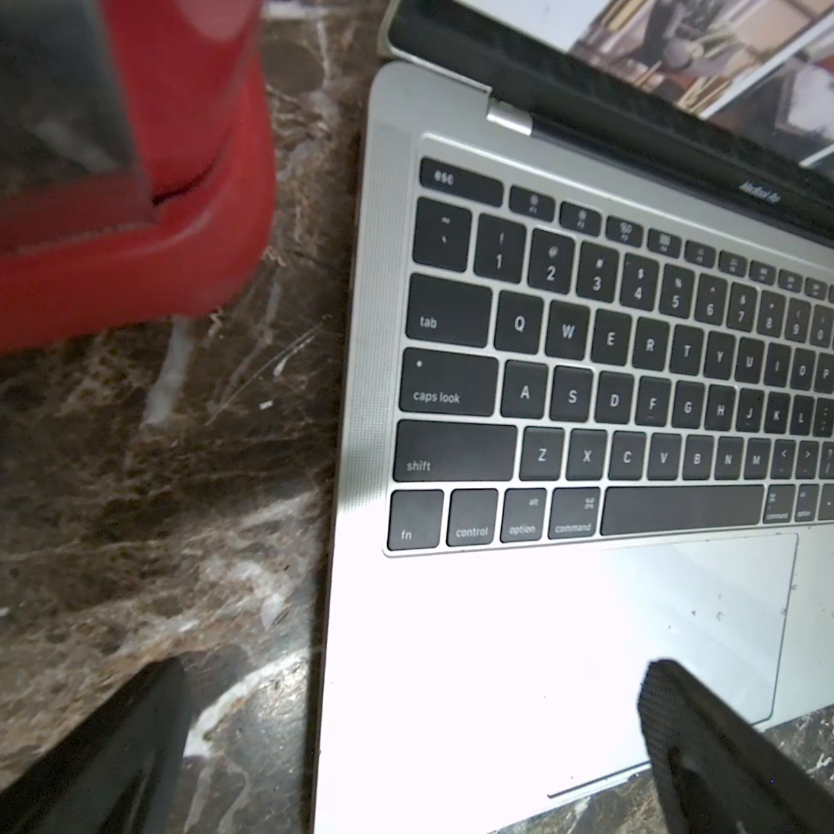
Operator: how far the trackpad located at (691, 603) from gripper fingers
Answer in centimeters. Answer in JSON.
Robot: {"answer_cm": 14.8}
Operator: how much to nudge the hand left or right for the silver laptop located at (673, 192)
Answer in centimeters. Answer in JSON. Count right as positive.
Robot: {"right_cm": 8.9}
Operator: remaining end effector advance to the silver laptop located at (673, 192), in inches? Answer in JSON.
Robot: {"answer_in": 4.4}
